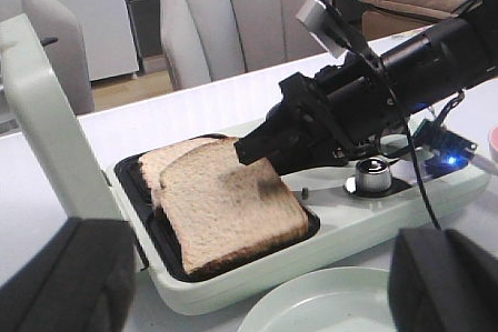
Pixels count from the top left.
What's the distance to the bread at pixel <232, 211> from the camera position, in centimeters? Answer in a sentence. From the lens, the bread at pixel <232, 211> is about 46.5cm away.
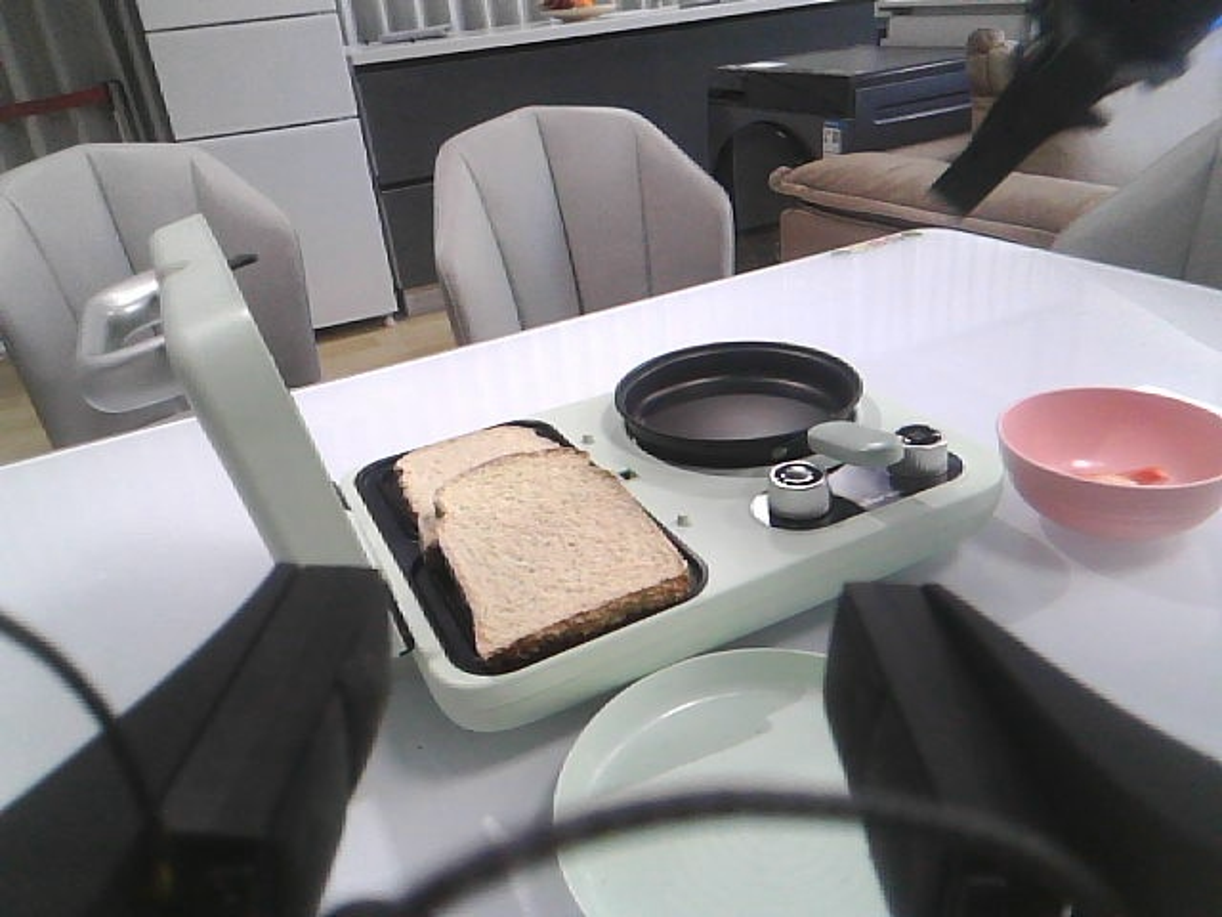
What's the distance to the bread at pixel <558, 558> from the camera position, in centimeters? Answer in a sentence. From the lens, the bread at pixel <558, 558> is about 46.6cm away.
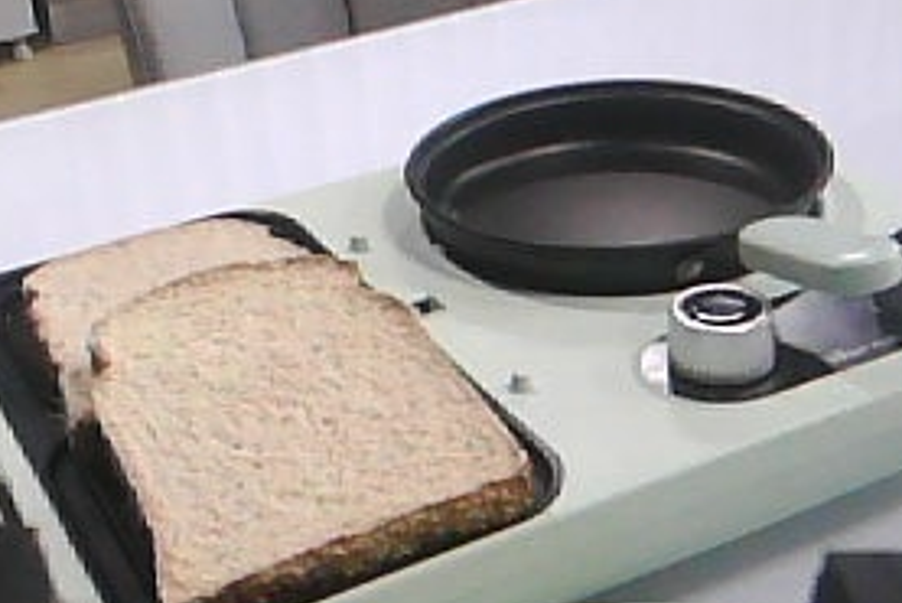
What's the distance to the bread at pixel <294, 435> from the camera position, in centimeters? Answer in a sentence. From the lens, the bread at pixel <294, 435> is about 46.1cm away.
